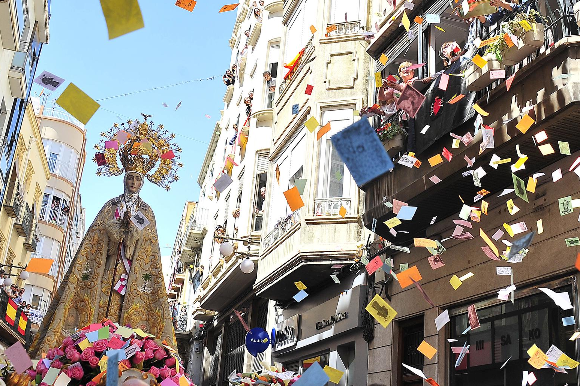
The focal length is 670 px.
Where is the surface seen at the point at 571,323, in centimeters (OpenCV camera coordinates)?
(293, 136, 689)

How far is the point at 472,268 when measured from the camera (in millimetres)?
8773

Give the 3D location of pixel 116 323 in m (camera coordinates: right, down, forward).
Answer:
(-1.12, 0.85, 4.36)

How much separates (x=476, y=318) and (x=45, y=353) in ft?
18.5

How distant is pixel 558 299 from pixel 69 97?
209 inches

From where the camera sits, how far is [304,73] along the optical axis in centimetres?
1521

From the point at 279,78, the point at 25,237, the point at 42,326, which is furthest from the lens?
the point at 25,237

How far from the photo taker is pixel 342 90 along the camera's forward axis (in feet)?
45.7

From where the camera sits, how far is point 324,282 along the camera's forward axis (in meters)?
14.1

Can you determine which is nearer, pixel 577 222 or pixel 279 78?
pixel 577 222

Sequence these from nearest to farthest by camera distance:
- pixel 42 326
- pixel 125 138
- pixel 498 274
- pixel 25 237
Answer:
1. pixel 42 326
2. pixel 125 138
3. pixel 498 274
4. pixel 25 237

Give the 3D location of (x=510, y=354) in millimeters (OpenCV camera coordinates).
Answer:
(2602, 1904, 7837)

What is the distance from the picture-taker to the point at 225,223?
2391cm

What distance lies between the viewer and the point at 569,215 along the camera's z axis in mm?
7188

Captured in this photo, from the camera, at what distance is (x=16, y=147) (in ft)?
78.4

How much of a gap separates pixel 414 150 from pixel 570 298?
329 centimetres

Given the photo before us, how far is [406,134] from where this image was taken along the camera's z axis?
32.6ft

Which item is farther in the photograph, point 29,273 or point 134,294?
point 29,273

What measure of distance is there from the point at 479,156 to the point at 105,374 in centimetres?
570

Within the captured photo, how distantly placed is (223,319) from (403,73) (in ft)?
51.8

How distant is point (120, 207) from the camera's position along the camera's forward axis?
574 cm

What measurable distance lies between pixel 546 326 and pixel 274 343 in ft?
33.8

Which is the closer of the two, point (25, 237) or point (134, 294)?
point (134, 294)
